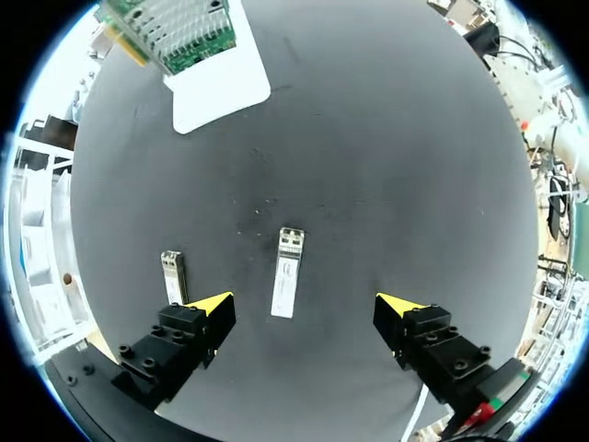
What distance is the spot at pixel (x=310, y=132) from the camera at? 0.120 m
So how far away from us is the spot at pixel (x=234, y=168) in this picture? 0.120 m
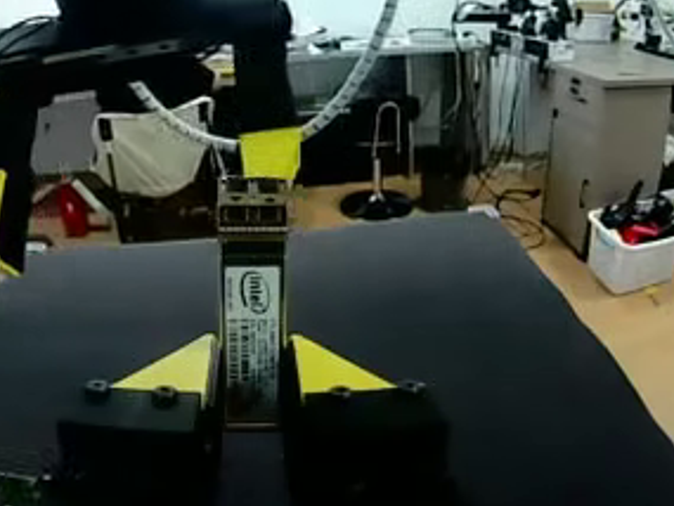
What distance is the spot at pixel (x=573, y=374) from the camera at? 0.416 m
So how far away from us is the spot at pixel (x=542, y=60) in this picture? 1.871 m
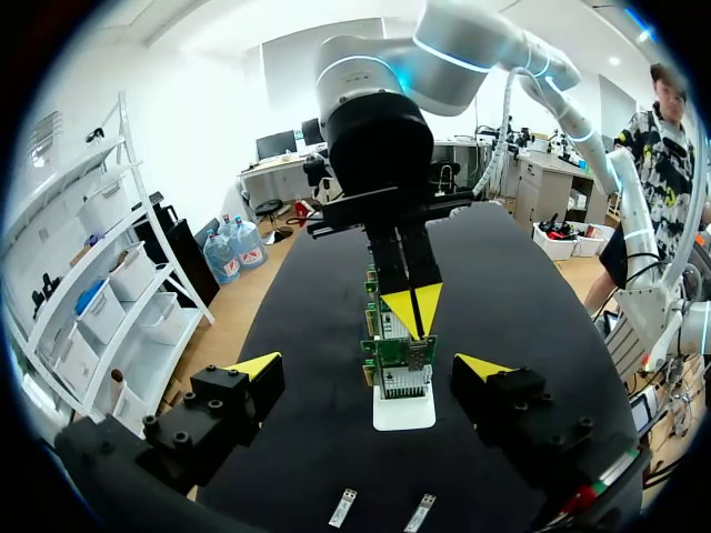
What distance is the spot at pixel (x=404, y=285) from the camera at? 0.161 m
So how far away from us is the spot at pixel (x=282, y=285) in this picture? 0.508 m
